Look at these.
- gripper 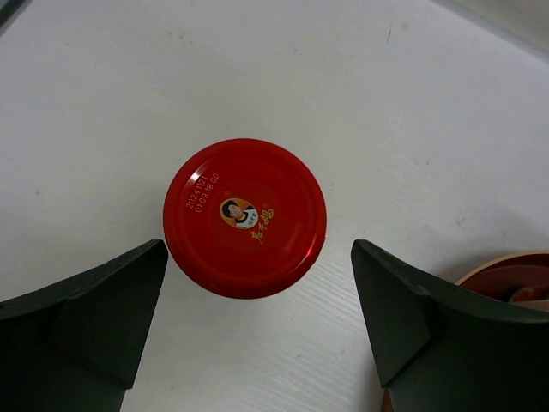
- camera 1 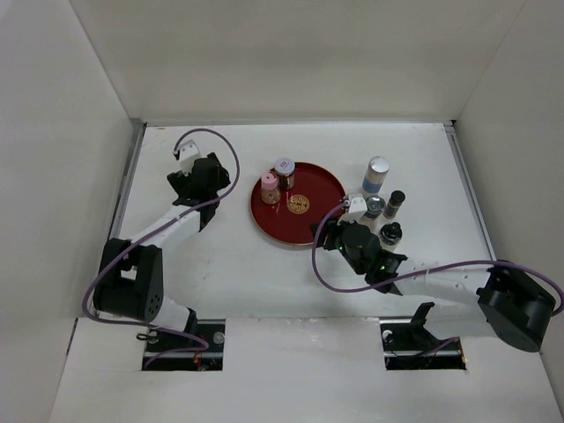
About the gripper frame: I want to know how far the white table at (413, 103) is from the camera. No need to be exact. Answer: 313 mm.
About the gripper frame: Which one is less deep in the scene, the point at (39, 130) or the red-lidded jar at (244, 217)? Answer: The red-lidded jar at (244, 217).
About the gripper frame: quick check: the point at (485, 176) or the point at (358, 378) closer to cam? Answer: The point at (358, 378).
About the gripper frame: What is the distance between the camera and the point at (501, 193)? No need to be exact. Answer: 305 mm.
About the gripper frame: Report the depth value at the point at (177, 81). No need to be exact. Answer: 287 mm.
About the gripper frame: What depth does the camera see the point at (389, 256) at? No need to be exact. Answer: 121 mm.
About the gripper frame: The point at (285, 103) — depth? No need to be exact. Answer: 296 mm.
